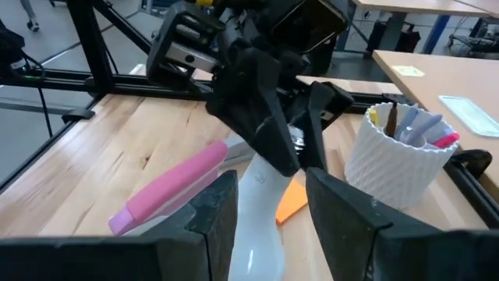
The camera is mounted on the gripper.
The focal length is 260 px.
(1) How much do I need to move up or down, in my own frame, to center the gripper on the notepad at (293,201)? I need it in metres.
Solution: Estimate: 0.170 meters down.
(2) Tell me which way, left or right, the TCP should go for the notepad at (293,201).
Solution: Pretty sure it's right.
(3) how much further does the gripper need to advance to be level with the notepad at (293,201)
I need it in metres.
Solution: Still 0.236 meters.
